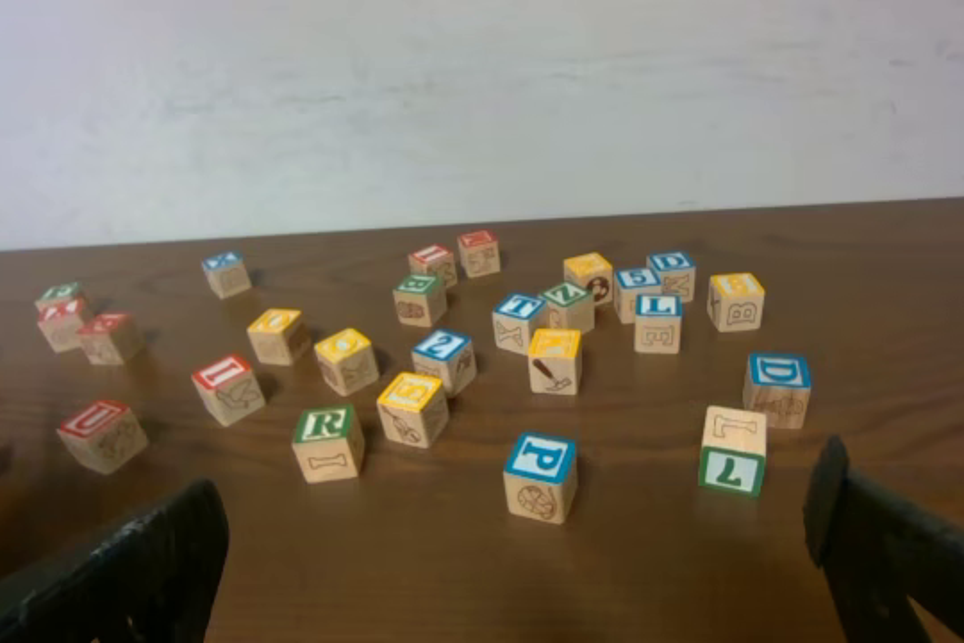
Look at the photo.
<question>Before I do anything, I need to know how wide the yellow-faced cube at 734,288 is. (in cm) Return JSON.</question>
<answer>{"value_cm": 3.6}</answer>
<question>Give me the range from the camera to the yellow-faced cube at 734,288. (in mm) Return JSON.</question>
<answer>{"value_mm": 404}</answer>
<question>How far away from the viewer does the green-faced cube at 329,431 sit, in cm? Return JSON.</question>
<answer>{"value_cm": 31.7}</answer>
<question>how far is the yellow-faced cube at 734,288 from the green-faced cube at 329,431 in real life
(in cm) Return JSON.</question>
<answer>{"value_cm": 28.2}</answer>
